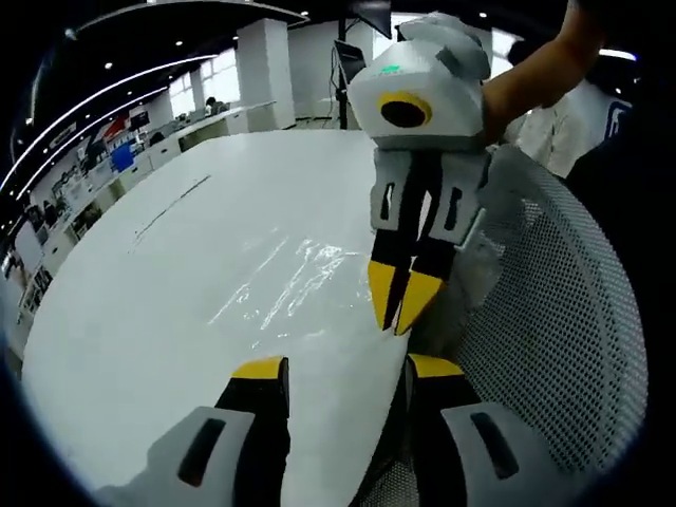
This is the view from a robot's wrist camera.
Question: Can you see the thin dark strip? Write 1 for yes and 0 for no.
Answer: 1

Question: I'd like the distance from the camera to point (349, 419).
Answer: 14.6 cm from the camera.

Question: Tell me: point (268, 163) or point (349, 325), which is nearer the camera?
Answer: Point (349, 325) sits closer.

